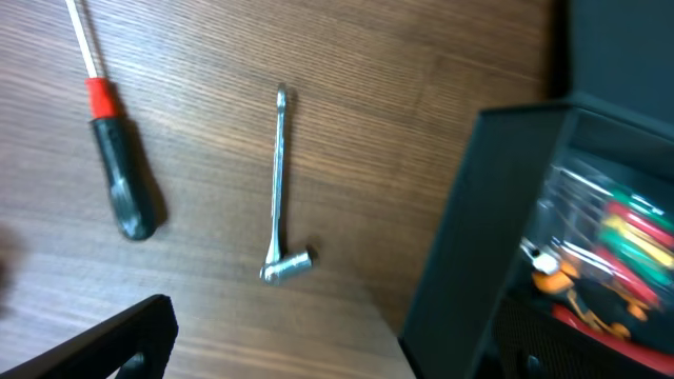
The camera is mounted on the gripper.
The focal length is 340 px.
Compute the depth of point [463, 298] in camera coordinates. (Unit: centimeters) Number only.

19.0

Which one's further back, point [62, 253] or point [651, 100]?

point [62, 253]

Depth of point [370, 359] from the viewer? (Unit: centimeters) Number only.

26.0

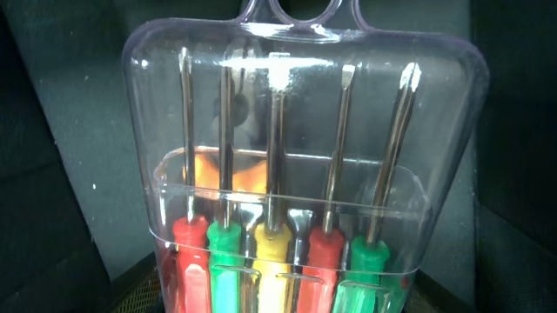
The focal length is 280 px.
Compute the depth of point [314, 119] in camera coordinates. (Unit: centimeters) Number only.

6.8

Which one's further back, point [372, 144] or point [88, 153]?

point [88, 153]

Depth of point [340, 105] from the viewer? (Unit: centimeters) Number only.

6.6

